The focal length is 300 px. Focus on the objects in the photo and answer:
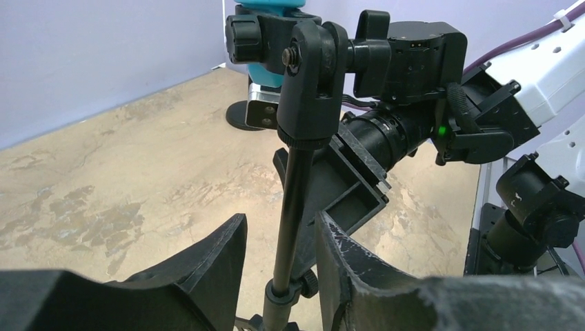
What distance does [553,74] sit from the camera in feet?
0.763

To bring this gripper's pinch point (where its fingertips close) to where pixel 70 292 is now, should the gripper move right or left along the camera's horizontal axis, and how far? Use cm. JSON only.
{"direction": "left", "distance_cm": 1.9}

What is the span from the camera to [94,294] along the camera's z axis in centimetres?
3.8

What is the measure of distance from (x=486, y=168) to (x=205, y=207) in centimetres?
54.8

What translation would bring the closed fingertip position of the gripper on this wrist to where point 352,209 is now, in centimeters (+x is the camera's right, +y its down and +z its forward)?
(4.7, 0.5, 6.2)

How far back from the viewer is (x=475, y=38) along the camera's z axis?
550mm

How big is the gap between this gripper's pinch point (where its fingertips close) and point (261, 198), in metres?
0.320

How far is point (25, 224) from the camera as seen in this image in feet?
1.238

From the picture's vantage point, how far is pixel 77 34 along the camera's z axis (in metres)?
0.543

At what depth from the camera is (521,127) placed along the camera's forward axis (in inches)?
10.10

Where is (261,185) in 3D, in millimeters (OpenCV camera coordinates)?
(-58, 29, 487)

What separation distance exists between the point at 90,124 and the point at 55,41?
0.491ft

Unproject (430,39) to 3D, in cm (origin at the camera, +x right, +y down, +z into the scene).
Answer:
(10.0, -9.7, 22.1)

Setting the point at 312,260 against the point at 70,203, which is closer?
the point at 312,260

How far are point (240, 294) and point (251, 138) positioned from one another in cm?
32.2

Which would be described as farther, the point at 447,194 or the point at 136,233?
the point at 447,194

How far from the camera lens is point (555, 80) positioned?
9.25 inches

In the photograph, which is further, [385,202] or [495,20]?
[495,20]

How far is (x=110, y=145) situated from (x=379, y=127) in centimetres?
48.2

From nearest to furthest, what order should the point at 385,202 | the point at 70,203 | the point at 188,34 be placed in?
the point at 385,202 < the point at 70,203 < the point at 188,34

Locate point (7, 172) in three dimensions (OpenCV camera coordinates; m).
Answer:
(-0.437, 0.006, 0.444)

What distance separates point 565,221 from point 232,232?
0.380 m

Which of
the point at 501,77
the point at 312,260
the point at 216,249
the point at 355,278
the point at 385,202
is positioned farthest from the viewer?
the point at 501,77

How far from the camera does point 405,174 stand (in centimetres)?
55.7

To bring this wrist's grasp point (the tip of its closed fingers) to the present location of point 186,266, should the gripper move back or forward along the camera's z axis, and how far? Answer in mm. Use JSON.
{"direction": "back", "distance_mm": 68}

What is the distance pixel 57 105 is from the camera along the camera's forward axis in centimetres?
56.0

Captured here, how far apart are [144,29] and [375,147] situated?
2.095ft
